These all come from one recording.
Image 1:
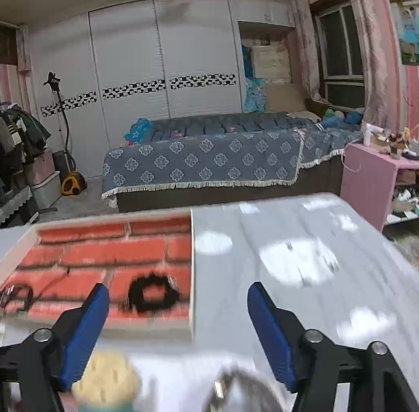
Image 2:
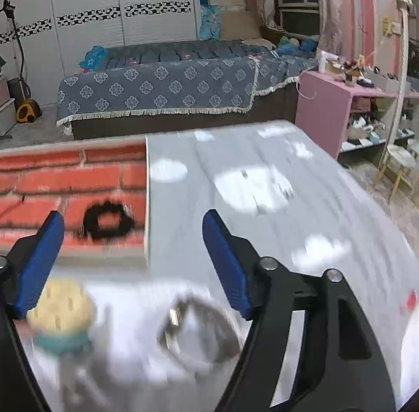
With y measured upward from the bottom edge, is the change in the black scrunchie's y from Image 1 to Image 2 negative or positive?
positive
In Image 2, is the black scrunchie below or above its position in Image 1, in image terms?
above
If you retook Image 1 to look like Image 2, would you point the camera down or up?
down
